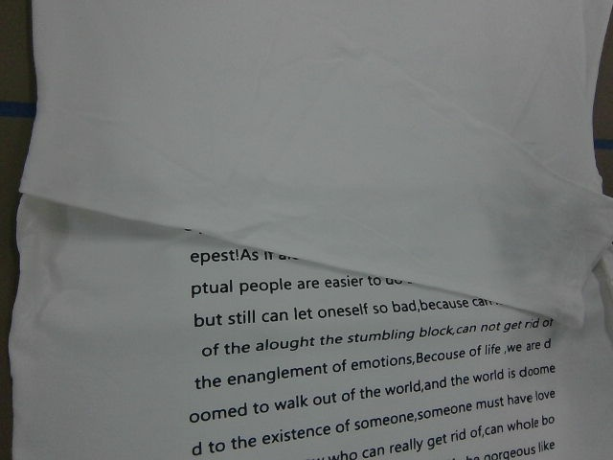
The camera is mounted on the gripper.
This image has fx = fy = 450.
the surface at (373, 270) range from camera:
13.8 inches
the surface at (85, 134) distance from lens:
11.6 inches
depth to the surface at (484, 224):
15.1 inches
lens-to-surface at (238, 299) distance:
12.4 inches
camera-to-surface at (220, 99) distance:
12.6 inches
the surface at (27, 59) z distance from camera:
11.3 inches
